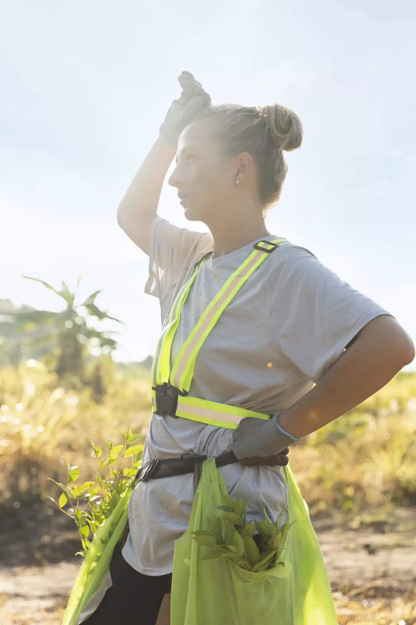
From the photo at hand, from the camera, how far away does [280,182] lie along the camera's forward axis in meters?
1.82

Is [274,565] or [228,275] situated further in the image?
[228,275]

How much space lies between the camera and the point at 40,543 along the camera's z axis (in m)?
5.26

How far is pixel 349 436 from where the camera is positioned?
30.5 feet

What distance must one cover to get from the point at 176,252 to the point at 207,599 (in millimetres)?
1189

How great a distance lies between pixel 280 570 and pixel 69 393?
10.9m

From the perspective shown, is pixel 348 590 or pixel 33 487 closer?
pixel 348 590

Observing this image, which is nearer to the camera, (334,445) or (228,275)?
(228,275)

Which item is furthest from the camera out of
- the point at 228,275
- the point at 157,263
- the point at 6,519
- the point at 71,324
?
the point at 71,324

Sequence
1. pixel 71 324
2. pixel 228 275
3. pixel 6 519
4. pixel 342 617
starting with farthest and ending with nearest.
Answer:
pixel 71 324 → pixel 6 519 → pixel 342 617 → pixel 228 275

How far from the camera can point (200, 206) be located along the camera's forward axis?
1698 millimetres

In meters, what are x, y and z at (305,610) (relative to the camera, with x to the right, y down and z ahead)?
(0.25, 0.78, 1.38)

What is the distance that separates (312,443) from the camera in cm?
947

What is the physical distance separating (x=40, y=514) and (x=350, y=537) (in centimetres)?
329

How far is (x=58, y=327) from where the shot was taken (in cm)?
1531

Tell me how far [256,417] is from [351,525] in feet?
15.7

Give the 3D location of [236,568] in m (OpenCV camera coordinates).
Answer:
(0.07, 0.63, 1.30)

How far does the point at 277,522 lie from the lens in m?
1.33

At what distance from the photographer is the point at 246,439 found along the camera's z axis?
4.59 feet

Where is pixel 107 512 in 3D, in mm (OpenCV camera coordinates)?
(-353, 699, 1854)

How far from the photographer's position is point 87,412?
968 cm

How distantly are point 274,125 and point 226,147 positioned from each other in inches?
7.4

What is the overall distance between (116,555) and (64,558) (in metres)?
3.88
